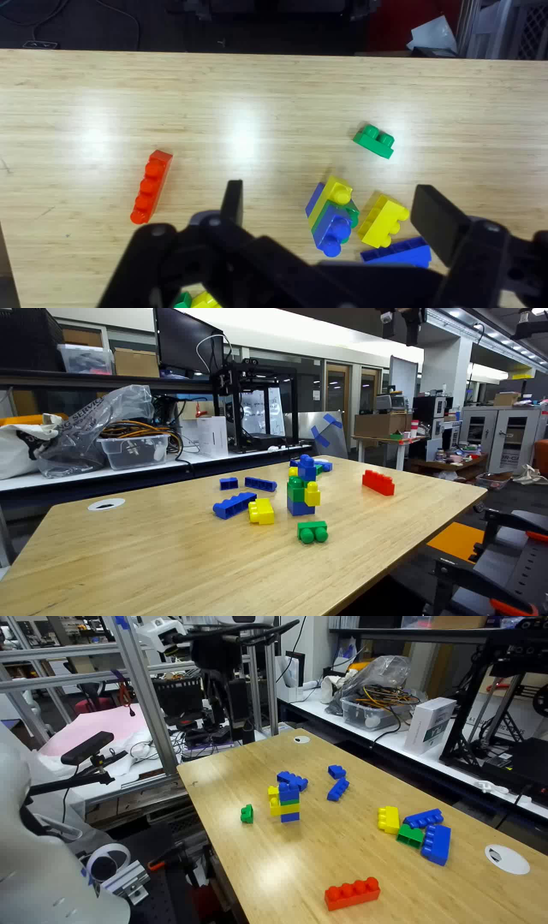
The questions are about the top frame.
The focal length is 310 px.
The overall length of the yellow block @ [385, 220] works out to 96 millimeters.
Judging by eye, the yellow block @ [385, 220] is 580 millimeters from the camera.
